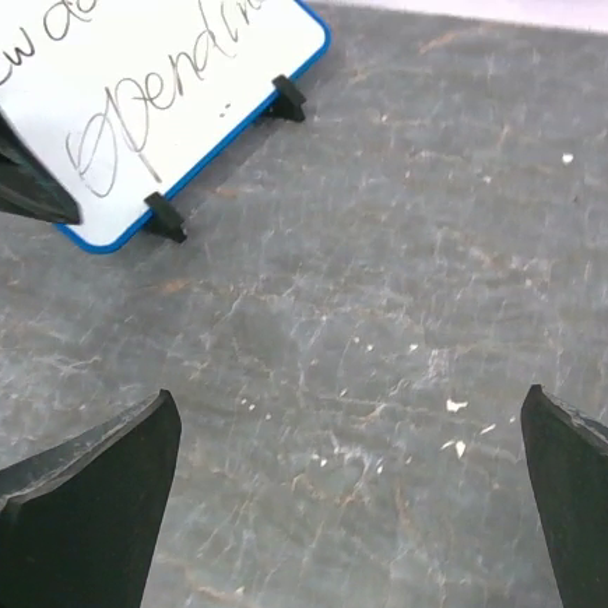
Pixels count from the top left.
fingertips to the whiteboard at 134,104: 0.41 m
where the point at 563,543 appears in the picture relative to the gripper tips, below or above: below
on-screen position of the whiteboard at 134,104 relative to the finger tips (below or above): above
